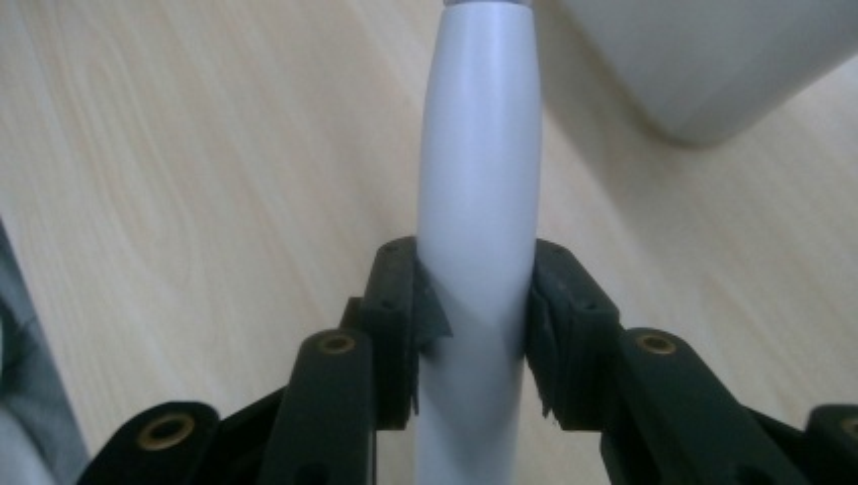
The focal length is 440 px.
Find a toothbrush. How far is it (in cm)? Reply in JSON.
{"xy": [480, 231], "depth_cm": 8.4}
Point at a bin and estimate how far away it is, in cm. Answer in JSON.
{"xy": [711, 61], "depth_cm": 14.2}
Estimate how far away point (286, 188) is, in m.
0.202
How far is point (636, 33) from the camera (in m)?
0.164
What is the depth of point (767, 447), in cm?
4.9
